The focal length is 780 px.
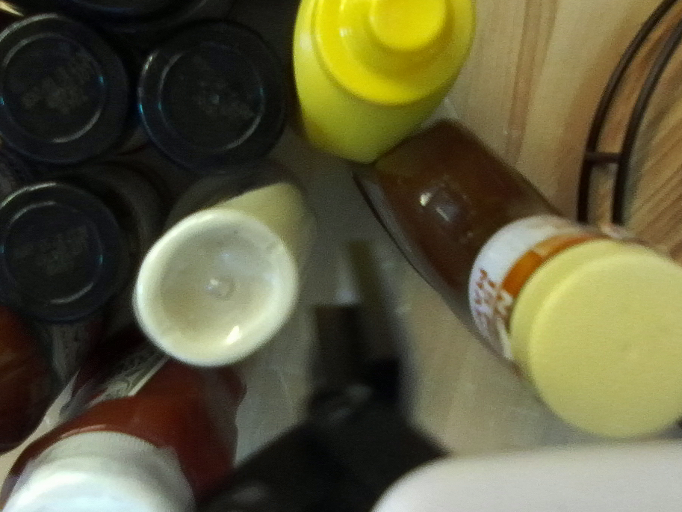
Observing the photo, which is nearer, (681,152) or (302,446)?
(302,446)

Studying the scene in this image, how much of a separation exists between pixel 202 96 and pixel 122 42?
2.8 centimetres

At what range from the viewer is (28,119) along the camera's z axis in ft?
0.721

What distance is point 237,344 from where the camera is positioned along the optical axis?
0.677 feet

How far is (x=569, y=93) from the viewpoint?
1.118 ft

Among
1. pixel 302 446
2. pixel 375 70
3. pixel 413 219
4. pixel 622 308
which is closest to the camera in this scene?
pixel 302 446

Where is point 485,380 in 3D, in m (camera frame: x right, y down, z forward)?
(0.064, 0.056, 0.359)

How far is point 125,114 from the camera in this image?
22.3 centimetres

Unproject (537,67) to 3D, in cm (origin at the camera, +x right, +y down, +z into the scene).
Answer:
(8.1, -7.9, 33.8)

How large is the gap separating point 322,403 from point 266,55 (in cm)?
13.2

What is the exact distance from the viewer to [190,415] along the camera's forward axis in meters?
0.236

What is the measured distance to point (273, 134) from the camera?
227mm

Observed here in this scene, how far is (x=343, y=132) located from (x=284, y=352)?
0.149 metres

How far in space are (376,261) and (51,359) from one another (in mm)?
150

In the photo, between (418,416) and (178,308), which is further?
(418,416)

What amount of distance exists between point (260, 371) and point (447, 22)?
0.676 feet

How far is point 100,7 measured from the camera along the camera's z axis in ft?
0.658

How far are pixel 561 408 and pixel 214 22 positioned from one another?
5.56 inches

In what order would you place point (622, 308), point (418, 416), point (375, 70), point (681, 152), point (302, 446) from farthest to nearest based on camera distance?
point (418, 416) > point (681, 152) > point (375, 70) > point (622, 308) > point (302, 446)

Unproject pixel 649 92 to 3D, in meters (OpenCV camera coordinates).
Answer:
(0.110, -0.059, 0.294)

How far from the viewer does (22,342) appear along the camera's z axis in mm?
236

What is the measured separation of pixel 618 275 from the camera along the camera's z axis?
144 mm

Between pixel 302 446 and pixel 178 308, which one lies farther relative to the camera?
pixel 178 308
